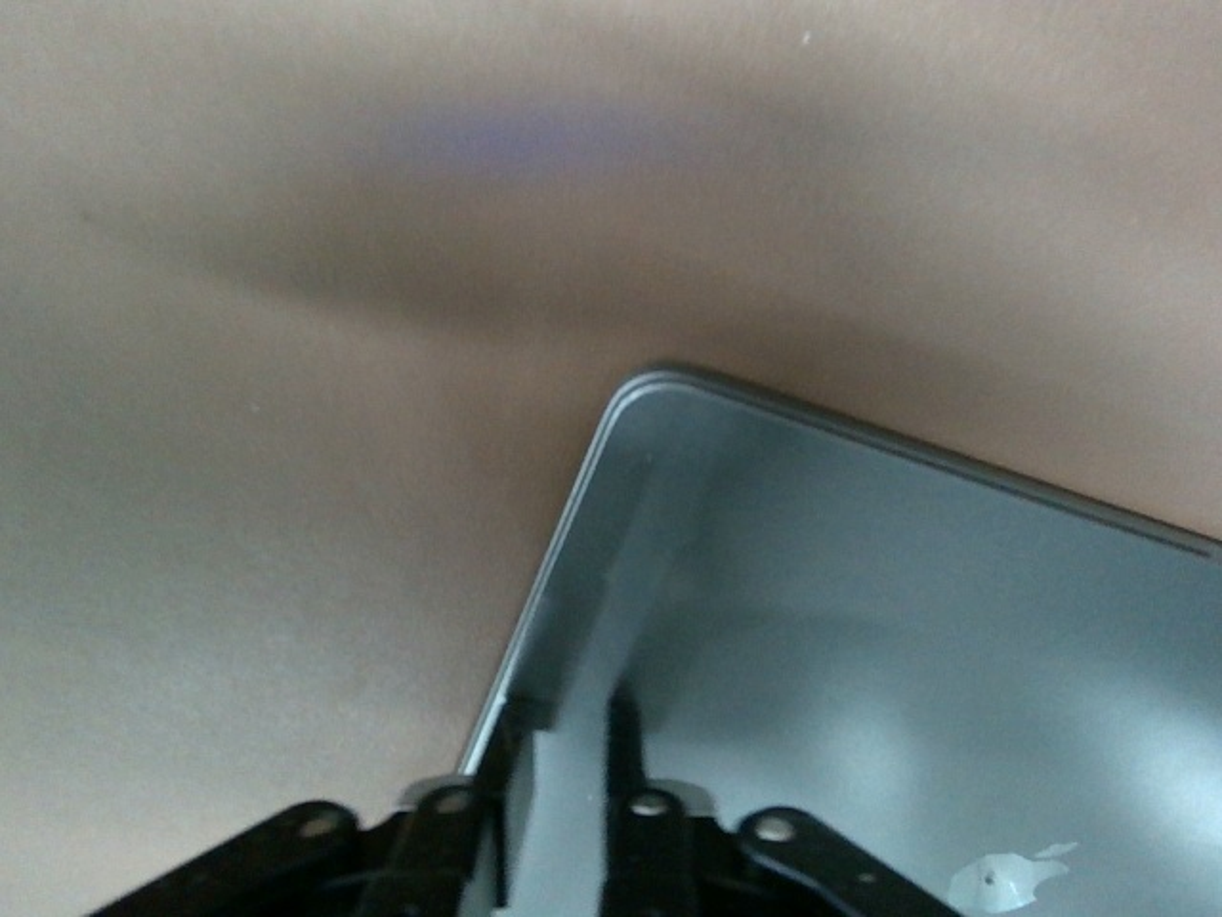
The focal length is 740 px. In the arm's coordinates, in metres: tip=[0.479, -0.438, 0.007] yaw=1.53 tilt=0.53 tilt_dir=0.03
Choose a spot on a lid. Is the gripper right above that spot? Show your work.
Lid: pixel (860, 631)
Going straight down, the gripper lands at: (570, 719)
Gap right in the picture ~ 0.063 m
Gap up in the picture ~ 0.024 m
Picture right, in the arm's axes = (cos(yaw), sin(yaw)) = (cos(1.53), sin(1.53)) = (0.041, 0.999)
Picture up, in the arm's axes = (-sin(yaw), cos(yaw)) = (-0.999, 0.041)
Move = gap right * picture right + gap up * picture up = 0.063 * (0.041, 0.999) + 0.024 * (-0.999, 0.041) = (-0.021, 0.064) m
New position = tip + move = (0.479, -0.438) + (-0.021, 0.064) = (0.458, -0.374) m
Distance to move = sqrt((-0.021)**2 + 0.064**2) = 0.067 m
Lined up (within 0.02 m)? 0.067 >= 0.02, so no
